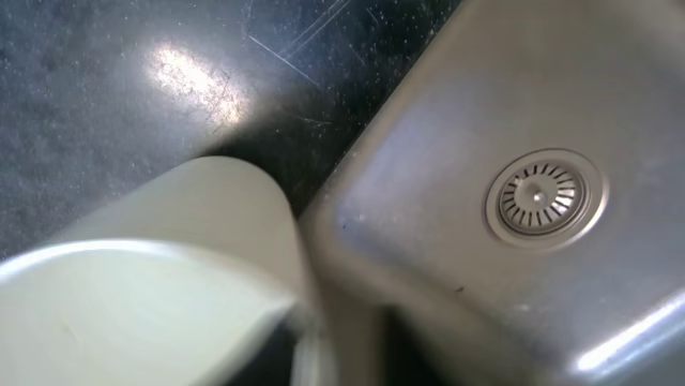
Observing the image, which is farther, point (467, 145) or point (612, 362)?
point (612, 362)

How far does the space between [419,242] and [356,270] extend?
34 millimetres

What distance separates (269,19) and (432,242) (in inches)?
4.78

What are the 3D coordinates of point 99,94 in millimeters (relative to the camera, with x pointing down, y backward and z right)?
(-40, -138, -96)

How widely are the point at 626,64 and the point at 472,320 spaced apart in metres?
0.133

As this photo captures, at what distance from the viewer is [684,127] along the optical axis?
0.140 m

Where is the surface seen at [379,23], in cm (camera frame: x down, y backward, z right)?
(-6.0, -12.2, 1.3)

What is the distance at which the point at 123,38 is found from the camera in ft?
0.422

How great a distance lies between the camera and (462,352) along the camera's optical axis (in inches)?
7.52

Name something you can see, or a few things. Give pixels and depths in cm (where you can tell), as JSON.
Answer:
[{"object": "cream cup", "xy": [161, 290]}, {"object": "round drain", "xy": [544, 197], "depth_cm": 16.3}]

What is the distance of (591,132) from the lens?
14.8 cm

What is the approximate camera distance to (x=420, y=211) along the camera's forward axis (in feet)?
0.547

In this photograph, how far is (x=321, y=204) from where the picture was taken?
160 mm

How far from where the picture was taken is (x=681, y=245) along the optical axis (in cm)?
16.4

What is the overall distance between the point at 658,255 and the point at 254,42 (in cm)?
20.8

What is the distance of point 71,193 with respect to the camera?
15.8 centimetres

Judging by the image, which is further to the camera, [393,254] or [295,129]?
[393,254]

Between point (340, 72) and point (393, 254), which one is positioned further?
point (393, 254)
